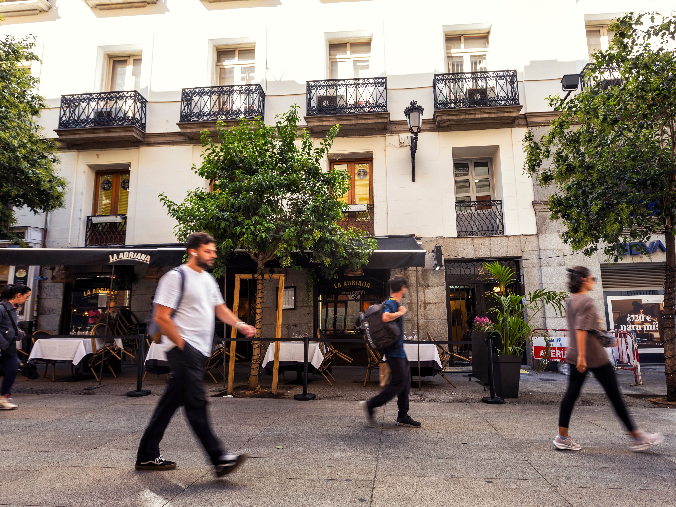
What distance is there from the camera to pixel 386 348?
4.79m

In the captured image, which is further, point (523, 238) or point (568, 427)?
point (523, 238)

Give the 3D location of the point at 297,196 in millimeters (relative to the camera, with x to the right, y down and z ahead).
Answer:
(-810, -1145, 8428)

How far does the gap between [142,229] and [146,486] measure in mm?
10144

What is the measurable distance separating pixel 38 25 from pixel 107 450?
15035 millimetres

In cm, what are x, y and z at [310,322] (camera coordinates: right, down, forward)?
(-73, 185, 1126)

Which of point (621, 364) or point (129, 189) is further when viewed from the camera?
point (129, 189)

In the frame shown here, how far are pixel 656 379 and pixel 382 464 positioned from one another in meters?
8.21

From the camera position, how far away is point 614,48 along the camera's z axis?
7.19 metres

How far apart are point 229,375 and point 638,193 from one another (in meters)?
7.07

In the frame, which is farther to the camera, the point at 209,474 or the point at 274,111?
the point at 274,111

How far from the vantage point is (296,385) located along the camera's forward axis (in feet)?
26.4

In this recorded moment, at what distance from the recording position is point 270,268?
9.02 metres

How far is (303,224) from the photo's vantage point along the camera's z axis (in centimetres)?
775

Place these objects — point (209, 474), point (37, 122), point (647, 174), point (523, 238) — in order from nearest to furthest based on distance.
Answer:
1. point (209, 474)
2. point (647, 174)
3. point (523, 238)
4. point (37, 122)

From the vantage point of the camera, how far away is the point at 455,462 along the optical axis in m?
3.67

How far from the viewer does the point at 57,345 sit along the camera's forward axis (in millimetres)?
8014

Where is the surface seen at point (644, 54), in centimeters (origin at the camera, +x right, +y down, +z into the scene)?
(481, -312, 663)

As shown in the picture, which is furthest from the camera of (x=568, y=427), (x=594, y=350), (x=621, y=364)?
(x=621, y=364)

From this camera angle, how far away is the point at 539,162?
7.72m

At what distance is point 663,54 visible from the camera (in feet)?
21.1

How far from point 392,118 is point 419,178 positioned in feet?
6.25

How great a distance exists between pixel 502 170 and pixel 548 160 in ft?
3.72
